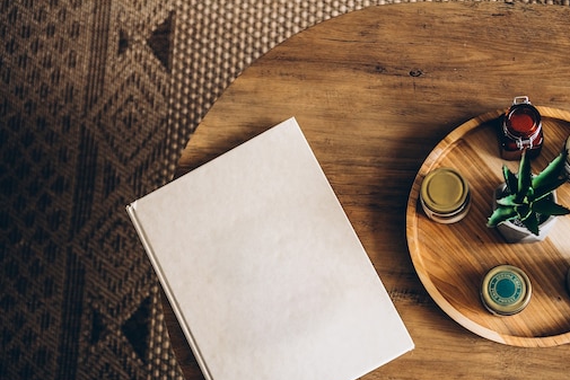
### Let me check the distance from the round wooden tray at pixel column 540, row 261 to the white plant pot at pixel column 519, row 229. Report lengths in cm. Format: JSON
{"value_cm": 6.4}

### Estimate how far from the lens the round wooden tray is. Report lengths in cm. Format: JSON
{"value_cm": 108.5}

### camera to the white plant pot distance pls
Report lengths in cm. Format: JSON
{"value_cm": 104.3}

